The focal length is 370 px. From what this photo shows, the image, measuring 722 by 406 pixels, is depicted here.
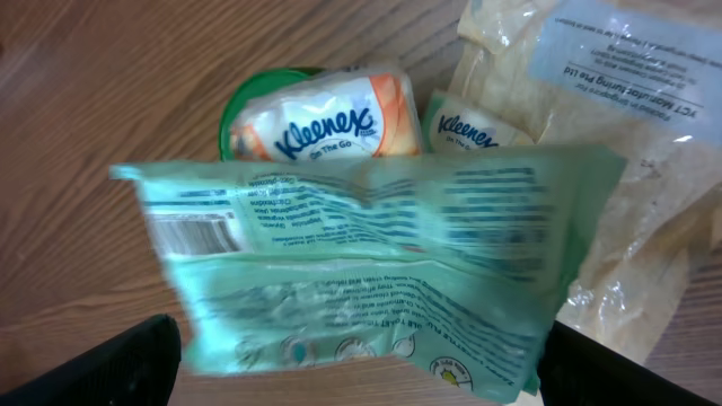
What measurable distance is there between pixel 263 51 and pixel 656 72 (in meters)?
0.197

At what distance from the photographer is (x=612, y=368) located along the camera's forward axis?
0.067m

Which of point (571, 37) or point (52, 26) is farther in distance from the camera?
point (52, 26)

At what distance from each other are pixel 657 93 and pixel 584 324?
4.36 inches

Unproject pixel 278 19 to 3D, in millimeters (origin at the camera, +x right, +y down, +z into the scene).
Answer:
(-47, -108, 216)

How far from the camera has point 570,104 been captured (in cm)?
15.4

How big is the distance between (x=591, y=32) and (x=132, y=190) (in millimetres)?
334

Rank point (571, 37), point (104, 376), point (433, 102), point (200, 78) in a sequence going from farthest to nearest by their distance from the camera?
point (200, 78) > point (433, 102) > point (571, 37) > point (104, 376)

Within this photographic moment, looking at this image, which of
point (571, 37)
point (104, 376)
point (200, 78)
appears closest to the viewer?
point (104, 376)

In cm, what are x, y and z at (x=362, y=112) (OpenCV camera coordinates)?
(0.2, -2.9, 11.9)

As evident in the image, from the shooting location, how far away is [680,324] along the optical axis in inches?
7.14

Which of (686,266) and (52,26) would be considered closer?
(686,266)

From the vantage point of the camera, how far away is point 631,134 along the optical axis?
0.477 ft

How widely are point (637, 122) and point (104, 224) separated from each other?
40.2cm

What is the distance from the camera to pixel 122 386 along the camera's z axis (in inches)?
2.92

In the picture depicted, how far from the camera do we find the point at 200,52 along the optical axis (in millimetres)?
243

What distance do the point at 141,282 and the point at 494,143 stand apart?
0.337 meters

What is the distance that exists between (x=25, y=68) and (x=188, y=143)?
0.609 ft

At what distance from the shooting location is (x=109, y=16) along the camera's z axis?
0.866ft

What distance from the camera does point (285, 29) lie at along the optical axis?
216 millimetres

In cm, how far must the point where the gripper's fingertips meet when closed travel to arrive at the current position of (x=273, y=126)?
7.1

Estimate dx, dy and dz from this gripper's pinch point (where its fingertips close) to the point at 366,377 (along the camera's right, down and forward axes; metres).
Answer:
(0.006, 0.096, 0.175)

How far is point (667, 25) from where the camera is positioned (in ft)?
0.437

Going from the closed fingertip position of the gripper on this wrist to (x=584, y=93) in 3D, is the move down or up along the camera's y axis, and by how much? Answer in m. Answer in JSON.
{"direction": "up", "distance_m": 0.080}

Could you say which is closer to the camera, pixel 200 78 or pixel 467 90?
pixel 467 90

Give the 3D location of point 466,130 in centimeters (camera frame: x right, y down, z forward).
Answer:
(4.8, -3.1, 16.2)

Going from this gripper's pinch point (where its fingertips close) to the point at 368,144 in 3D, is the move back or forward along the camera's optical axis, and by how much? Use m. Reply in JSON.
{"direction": "forward", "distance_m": 0.026}
